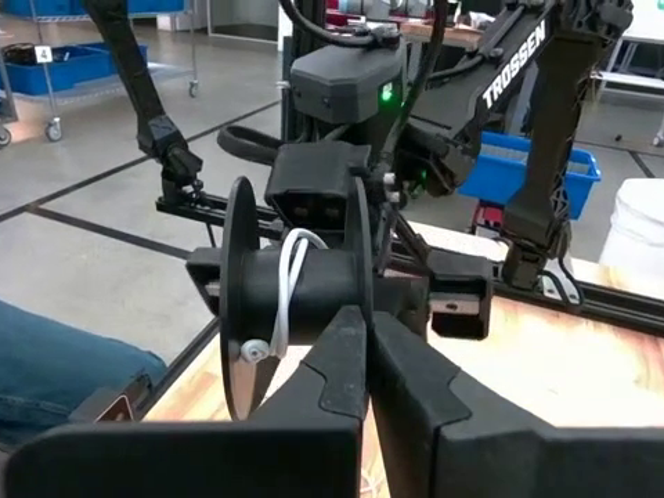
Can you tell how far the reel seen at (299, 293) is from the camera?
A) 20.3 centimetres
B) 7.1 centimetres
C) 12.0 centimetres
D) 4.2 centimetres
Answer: C
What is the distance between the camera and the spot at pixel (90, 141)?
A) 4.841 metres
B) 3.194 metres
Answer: B
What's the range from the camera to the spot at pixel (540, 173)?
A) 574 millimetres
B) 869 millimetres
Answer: A
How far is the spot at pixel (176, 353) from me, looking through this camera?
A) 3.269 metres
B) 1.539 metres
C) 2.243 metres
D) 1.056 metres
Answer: B
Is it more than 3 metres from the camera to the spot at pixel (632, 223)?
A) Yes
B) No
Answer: B
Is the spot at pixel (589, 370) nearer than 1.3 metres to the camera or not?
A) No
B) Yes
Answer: B
